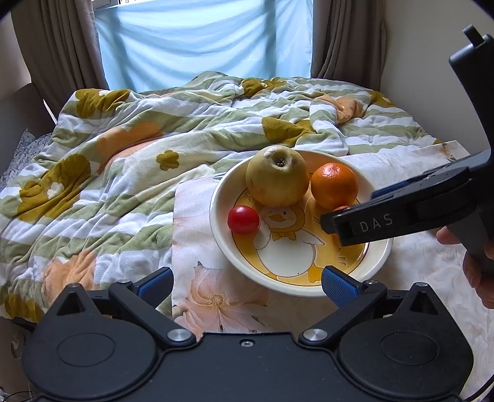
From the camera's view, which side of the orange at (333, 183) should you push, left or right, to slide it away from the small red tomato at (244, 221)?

Left.

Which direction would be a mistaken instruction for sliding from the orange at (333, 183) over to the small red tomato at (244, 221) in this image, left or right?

Right.

